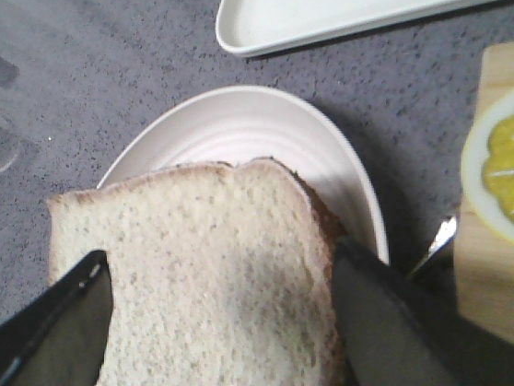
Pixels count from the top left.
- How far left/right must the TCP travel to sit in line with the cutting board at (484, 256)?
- 75 mm to the right, more or less.
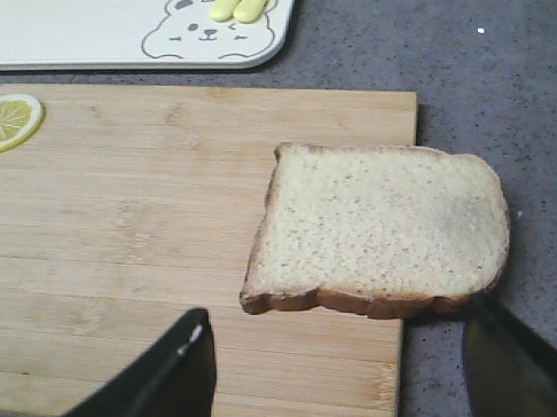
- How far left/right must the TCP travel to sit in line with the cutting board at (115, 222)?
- 139 mm to the left, more or less.
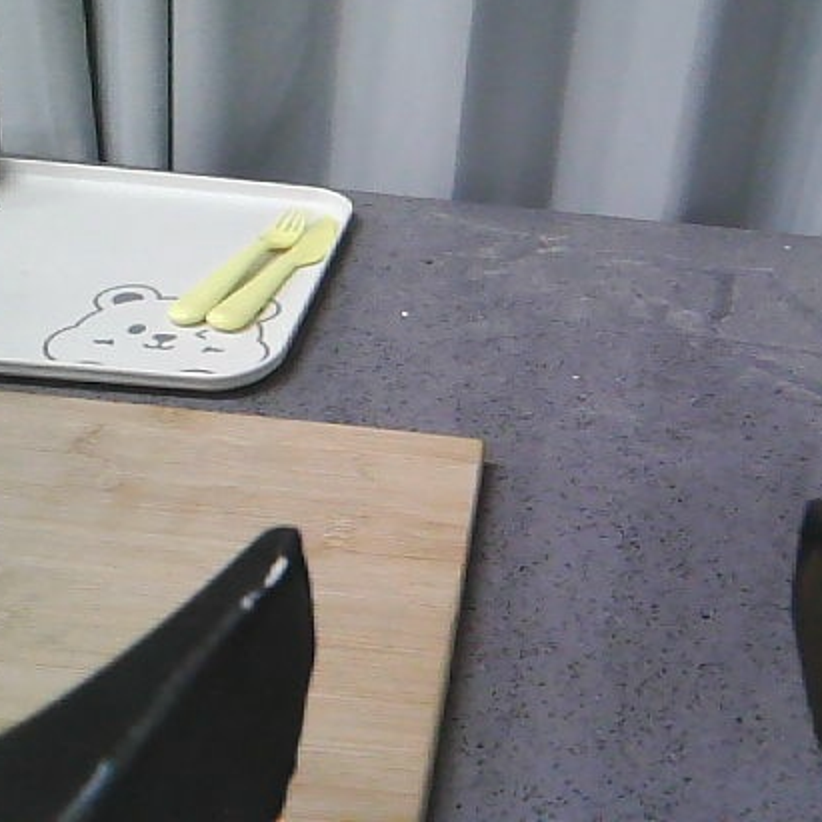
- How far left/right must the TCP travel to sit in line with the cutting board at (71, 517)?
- 191 mm to the left, more or less.
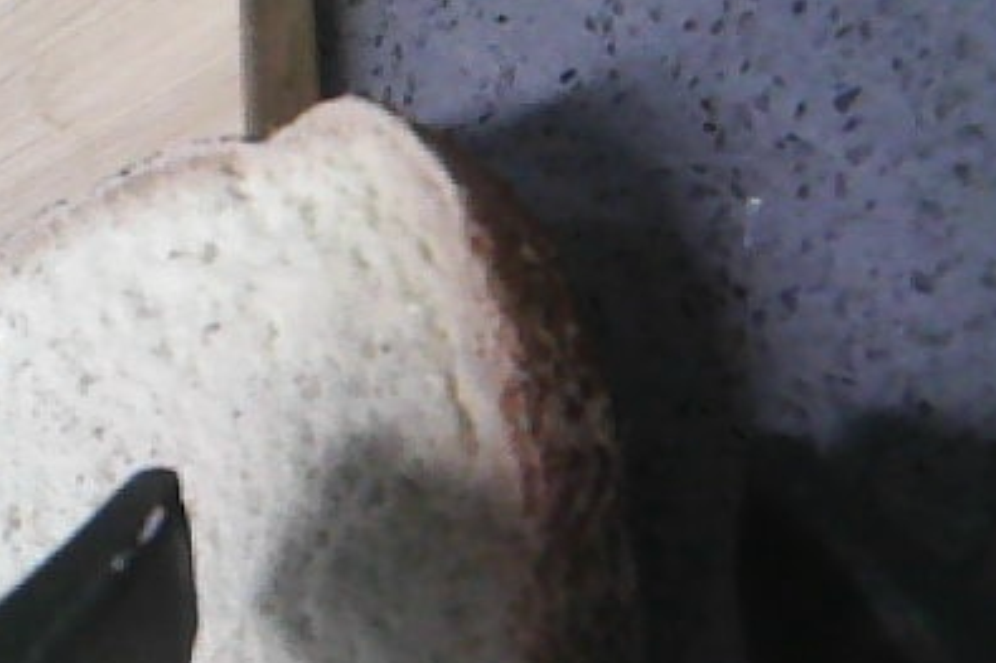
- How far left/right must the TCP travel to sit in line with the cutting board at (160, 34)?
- 51 mm to the left, more or less.
